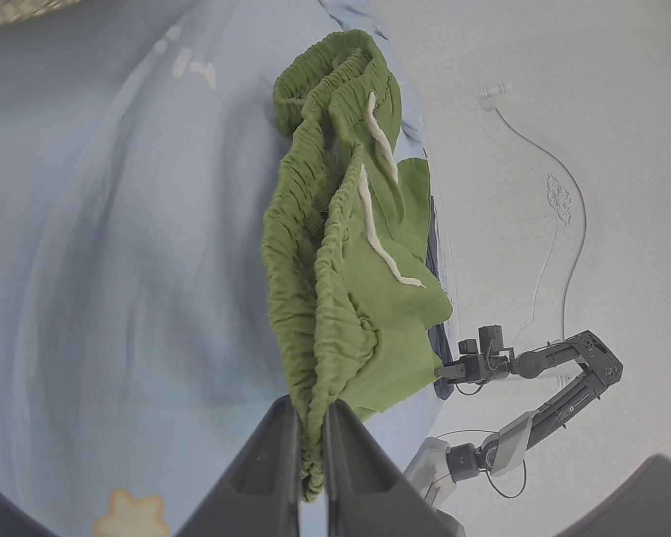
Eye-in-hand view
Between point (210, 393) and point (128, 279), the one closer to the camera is point (128, 279).
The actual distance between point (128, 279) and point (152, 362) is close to 36 mm.
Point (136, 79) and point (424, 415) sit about 655 mm from each other.
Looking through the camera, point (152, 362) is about 85 mm away.
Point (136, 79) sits 82 mm from the camera.
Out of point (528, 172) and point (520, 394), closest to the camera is point (520, 394).
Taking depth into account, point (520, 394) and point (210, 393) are 1049 mm apart.
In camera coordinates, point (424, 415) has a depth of 492 mm.
